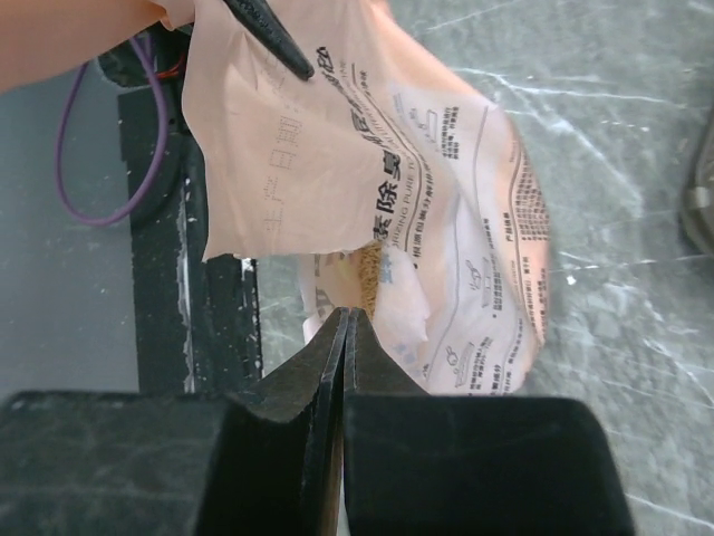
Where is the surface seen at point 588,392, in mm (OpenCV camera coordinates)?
(167, 95, 327)

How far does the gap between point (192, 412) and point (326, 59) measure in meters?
0.17

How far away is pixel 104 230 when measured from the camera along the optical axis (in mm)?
409

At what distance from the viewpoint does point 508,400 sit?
0.03 m

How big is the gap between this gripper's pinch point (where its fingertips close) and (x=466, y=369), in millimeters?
100

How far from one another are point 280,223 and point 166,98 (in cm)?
33.7

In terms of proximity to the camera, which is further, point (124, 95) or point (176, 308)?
point (124, 95)

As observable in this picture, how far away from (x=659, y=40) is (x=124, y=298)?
1.629 ft

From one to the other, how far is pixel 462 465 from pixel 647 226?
36.4 cm

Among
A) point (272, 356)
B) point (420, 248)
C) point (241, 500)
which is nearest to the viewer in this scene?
point (241, 500)

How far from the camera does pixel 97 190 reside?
1.354 ft

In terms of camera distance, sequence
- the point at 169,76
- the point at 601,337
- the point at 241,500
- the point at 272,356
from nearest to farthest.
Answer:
the point at 241,500 < the point at 601,337 < the point at 272,356 < the point at 169,76

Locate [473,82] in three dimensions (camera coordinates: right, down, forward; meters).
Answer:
(0.089, -0.151, 0.359)

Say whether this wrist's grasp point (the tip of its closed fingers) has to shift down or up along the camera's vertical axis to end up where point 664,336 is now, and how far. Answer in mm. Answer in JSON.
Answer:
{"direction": "down", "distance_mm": 34}

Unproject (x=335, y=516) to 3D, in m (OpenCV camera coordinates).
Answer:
(-0.006, 0.046, 0.080)

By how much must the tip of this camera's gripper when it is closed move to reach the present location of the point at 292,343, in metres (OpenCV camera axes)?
(-0.056, 0.047, 0.222)

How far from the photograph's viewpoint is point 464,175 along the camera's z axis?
24.4 cm

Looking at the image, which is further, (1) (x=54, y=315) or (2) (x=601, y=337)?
(1) (x=54, y=315)

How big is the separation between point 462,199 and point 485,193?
0.03m

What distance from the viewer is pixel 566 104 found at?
344 millimetres

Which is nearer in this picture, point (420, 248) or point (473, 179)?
point (420, 248)

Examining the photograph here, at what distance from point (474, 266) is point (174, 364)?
0.29 m

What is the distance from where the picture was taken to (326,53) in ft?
0.57

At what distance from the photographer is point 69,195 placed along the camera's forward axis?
418mm

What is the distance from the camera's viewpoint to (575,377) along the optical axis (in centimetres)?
32.9

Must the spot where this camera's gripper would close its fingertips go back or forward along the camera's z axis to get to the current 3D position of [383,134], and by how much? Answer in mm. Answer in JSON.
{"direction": "forward", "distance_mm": 26}

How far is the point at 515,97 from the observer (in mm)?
352
